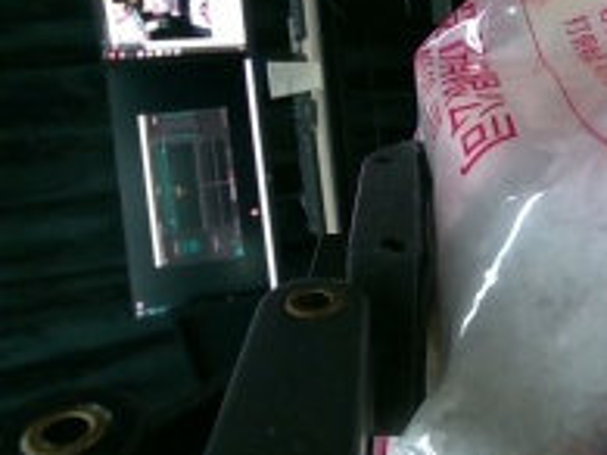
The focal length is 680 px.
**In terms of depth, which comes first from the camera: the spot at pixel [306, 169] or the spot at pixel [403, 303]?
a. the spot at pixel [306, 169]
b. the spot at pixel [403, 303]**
b.

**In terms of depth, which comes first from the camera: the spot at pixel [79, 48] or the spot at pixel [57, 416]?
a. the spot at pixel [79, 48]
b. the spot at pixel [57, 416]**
b.

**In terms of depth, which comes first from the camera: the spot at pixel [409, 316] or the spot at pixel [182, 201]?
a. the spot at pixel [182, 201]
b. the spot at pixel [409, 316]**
b.

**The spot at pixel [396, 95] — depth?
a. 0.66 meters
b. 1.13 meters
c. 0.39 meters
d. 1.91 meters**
d.

